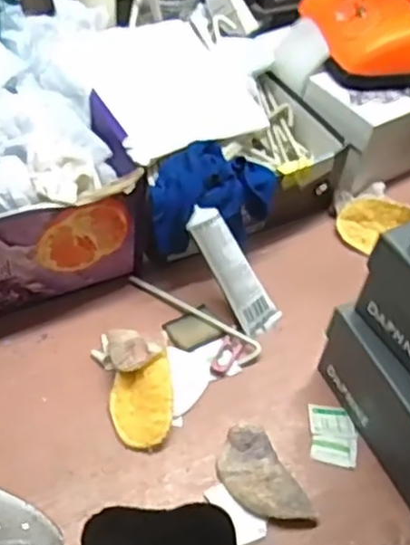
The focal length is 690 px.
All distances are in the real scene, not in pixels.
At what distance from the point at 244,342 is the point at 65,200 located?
0.234m

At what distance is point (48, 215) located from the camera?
669 mm

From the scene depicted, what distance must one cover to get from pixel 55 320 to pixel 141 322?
0.094 m

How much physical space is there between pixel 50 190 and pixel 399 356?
1.165ft

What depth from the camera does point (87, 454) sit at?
2.097 ft

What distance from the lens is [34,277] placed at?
71.4 cm

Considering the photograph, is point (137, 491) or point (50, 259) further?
point (50, 259)

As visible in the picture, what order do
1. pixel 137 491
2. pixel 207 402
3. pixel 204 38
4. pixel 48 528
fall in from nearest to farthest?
1. pixel 48 528
2. pixel 137 491
3. pixel 207 402
4. pixel 204 38

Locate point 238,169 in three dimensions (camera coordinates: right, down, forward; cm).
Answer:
(3.5, -10.7, 76.2)

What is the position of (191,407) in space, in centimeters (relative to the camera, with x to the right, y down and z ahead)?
(-1.3, 13.4, 67.8)

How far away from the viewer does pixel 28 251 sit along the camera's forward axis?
0.690 meters

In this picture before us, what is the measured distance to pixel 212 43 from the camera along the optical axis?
0.968 metres

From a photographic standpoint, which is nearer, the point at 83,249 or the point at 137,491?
the point at 137,491

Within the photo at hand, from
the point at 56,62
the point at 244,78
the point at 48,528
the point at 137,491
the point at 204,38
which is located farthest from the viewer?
the point at 204,38

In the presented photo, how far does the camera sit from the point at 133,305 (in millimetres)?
761

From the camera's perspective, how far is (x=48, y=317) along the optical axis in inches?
29.63

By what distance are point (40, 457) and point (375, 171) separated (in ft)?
1.937

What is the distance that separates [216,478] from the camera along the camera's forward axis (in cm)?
62.9

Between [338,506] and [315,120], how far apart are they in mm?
476

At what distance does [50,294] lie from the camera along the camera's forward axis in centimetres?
74.3

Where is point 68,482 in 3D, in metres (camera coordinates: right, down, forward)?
(-0.127, 0.194, 0.622)

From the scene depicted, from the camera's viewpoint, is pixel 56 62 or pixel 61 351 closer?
pixel 61 351

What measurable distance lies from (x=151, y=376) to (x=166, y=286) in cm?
15.0
